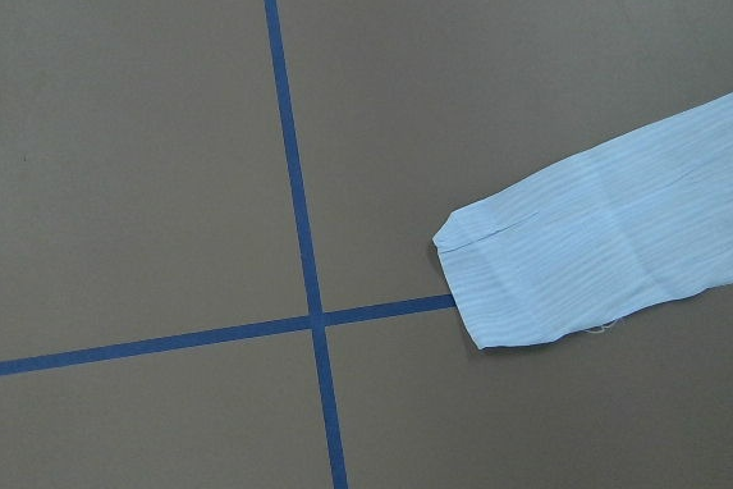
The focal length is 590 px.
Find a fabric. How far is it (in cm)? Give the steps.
Pixel: (619, 229)
Edge pixels: (577, 153), (637, 309)
Span in the image = sqrt((637 - 577)**2 + (309 - 153)**2) = 167 px
Real span ~ 12.2 cm
Depth = focal length * real span / span in the image = 590 * 12.2 / 167 = 43.1 cm
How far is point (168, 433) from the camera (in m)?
0.43
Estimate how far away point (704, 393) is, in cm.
41.8
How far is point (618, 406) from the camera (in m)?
0.42
